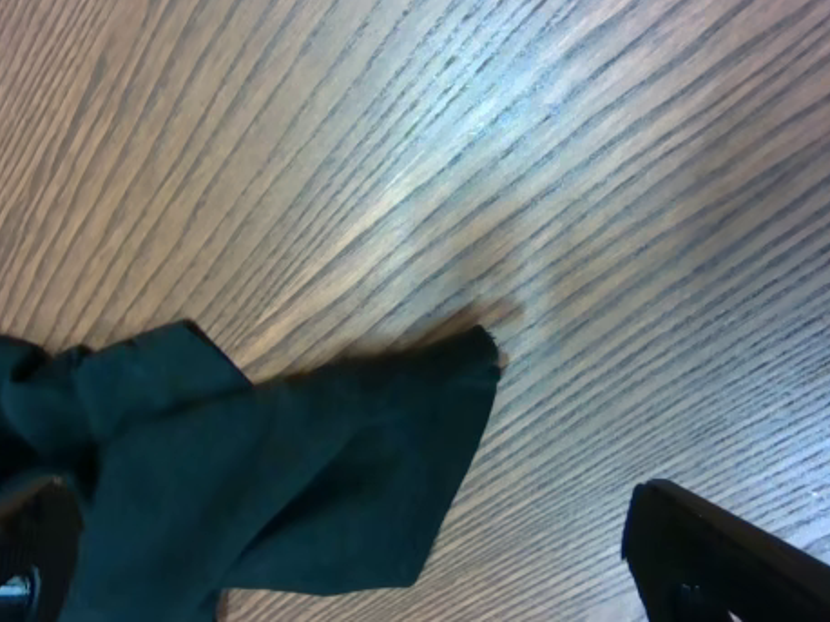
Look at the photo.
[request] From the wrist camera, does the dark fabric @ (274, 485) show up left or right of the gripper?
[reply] left
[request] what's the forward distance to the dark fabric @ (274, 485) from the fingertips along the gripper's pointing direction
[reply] 10.5 cm
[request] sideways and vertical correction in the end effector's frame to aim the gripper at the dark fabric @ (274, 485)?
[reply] 3.1 cm left, 9.2 cm down
